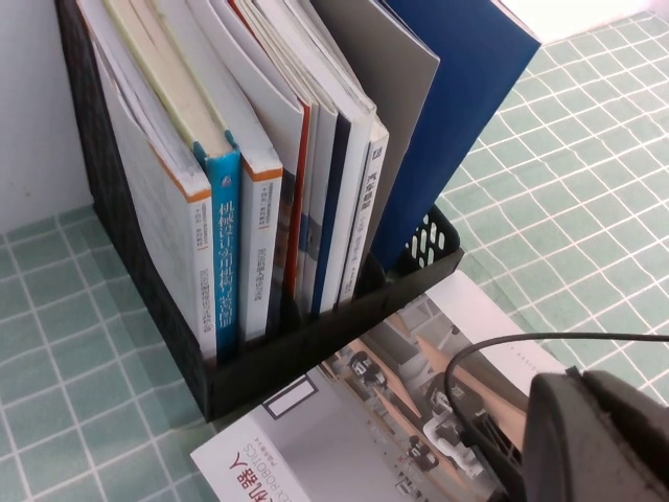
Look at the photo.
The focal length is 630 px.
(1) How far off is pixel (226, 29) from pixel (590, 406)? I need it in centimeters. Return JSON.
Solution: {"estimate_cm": 34.3}
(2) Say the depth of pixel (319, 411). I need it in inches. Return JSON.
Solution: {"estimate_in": 20.2}
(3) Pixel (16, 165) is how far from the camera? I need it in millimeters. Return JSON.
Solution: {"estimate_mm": 576}
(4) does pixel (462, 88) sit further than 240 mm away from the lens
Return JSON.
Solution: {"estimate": true}
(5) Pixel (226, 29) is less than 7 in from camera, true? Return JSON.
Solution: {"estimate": false}
